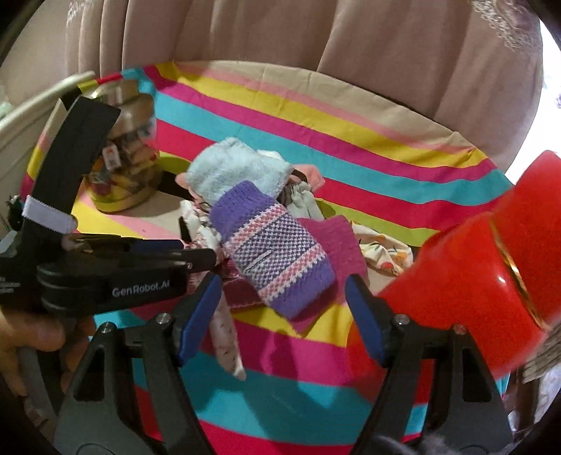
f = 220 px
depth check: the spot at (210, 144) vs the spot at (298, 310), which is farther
The spot at (210, 144).

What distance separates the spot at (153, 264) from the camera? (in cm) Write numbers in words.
Ten centimetres.

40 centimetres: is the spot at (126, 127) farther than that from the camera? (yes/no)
No.

